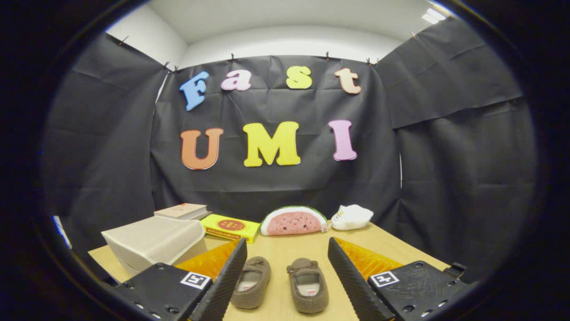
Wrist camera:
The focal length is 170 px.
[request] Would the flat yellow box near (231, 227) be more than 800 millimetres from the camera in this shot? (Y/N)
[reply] N
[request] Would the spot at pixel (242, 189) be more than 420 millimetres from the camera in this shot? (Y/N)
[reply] Y
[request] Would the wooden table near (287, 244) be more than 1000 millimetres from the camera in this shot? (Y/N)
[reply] N
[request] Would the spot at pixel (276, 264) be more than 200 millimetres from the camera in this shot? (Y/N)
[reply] Y
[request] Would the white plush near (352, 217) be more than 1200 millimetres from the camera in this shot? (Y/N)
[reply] N
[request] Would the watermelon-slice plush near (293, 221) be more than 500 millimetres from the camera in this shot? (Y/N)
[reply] Y
